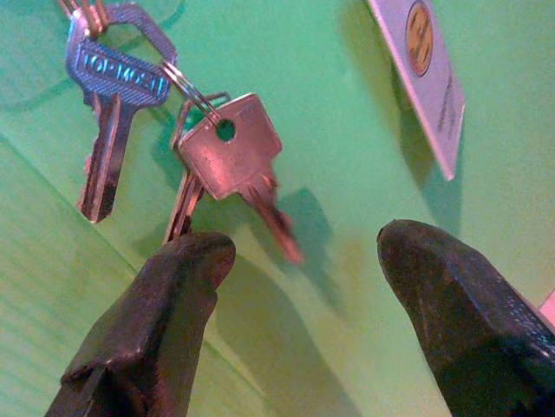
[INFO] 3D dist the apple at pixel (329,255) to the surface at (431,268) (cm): Not found
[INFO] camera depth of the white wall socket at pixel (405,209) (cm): No white wall socket visible
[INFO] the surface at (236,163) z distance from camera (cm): 10.1
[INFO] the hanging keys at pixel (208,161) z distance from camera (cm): 9.7
